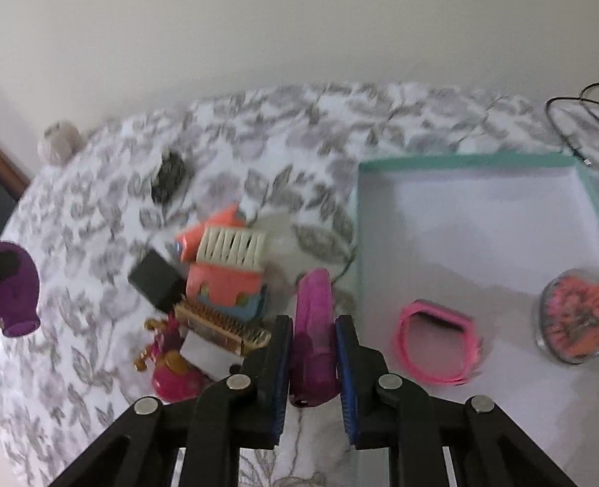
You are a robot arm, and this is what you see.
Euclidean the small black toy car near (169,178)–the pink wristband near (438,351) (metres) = 0.32
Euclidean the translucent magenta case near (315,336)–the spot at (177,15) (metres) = 0.49
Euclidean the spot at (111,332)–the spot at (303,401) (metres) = 0.26
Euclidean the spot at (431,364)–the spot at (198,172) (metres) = 0.32
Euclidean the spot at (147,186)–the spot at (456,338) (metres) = 0.39
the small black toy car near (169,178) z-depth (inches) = 13
